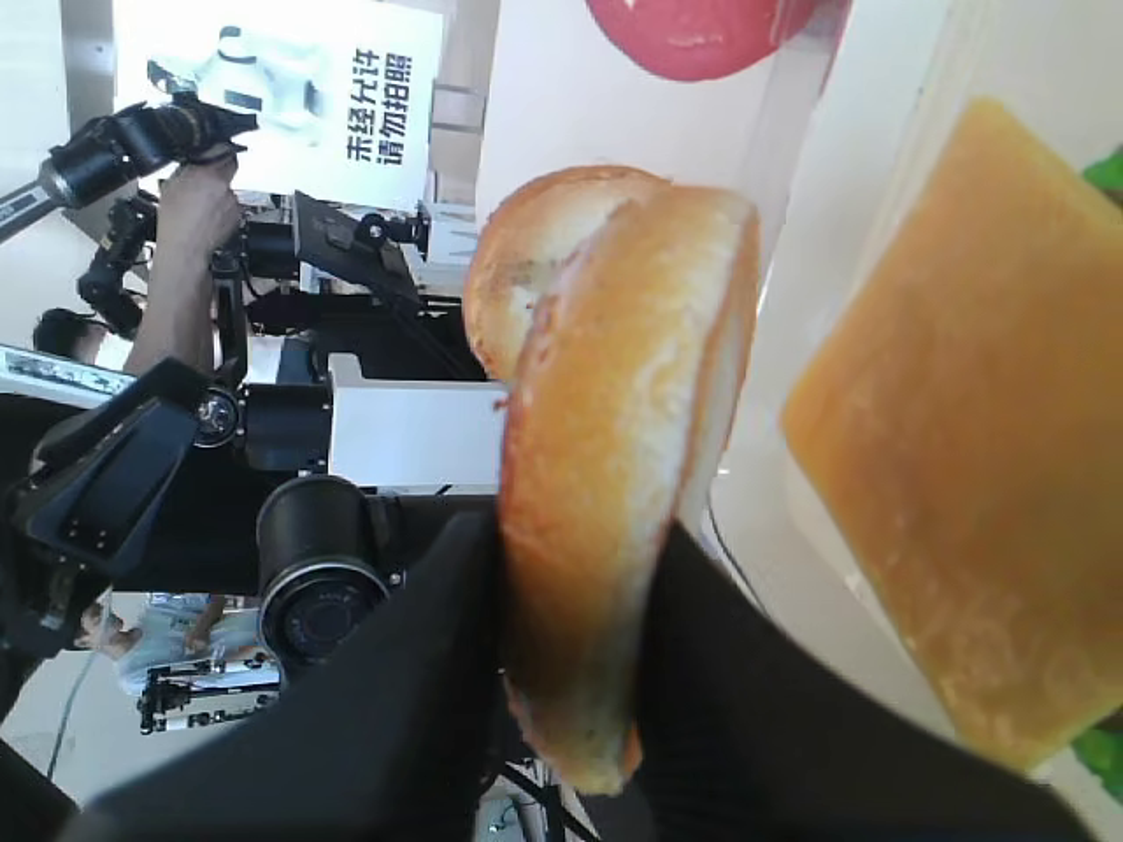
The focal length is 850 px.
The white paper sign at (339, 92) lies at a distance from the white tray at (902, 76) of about 261 cm.
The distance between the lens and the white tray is 23 cm.
